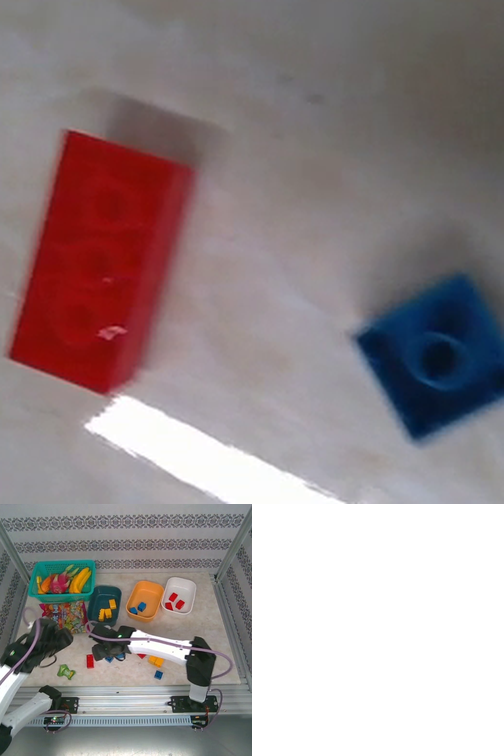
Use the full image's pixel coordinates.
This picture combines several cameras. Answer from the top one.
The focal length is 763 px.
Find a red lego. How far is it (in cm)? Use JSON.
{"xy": [101, 261], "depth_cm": 19.9}
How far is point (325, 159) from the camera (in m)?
0.206
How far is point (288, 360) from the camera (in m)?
0.213
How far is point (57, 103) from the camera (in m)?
0.221
